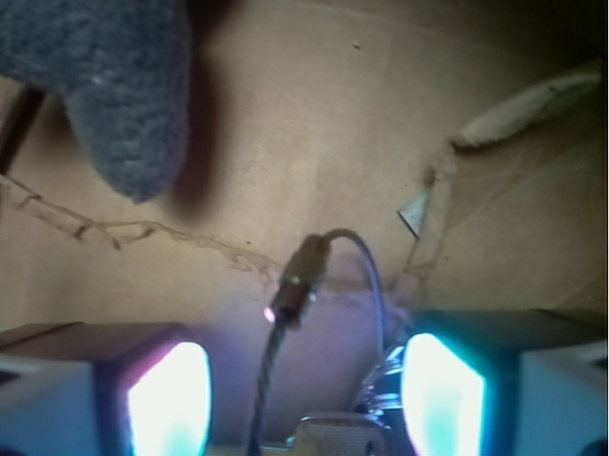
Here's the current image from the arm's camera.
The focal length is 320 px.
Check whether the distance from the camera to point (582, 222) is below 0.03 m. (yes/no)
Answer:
no
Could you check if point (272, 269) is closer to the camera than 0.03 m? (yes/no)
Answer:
no
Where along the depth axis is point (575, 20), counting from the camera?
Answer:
0.064 m
